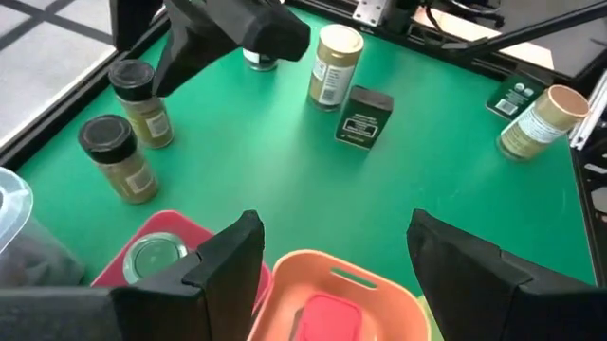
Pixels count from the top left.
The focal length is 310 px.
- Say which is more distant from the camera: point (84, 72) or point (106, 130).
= point (84, 72)
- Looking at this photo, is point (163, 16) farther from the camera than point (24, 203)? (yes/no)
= Yes.
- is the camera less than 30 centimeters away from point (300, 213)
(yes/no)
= No.
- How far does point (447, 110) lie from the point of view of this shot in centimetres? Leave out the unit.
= 53.0
